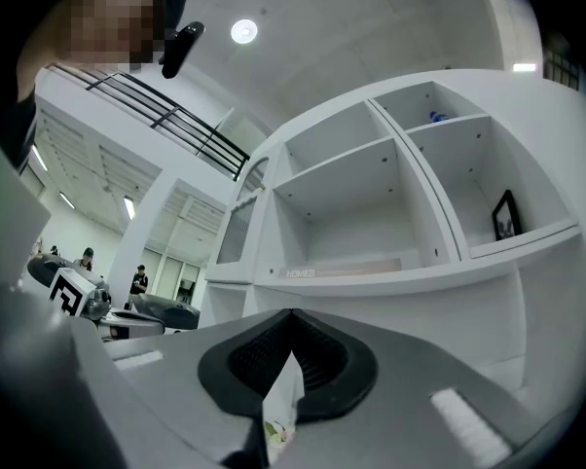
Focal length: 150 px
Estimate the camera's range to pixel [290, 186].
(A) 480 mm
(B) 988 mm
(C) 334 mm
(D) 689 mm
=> A
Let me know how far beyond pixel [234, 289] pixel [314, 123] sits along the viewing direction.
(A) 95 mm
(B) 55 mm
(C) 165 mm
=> C
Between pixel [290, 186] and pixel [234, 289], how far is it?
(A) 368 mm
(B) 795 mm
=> A
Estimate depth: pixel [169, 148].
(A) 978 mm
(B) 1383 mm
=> B
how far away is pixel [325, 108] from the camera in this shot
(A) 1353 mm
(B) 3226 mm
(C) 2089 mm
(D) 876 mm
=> A
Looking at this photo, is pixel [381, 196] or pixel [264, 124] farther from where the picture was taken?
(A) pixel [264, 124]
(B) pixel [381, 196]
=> A
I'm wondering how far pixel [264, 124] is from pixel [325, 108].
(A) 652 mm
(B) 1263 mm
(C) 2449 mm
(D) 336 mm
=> C
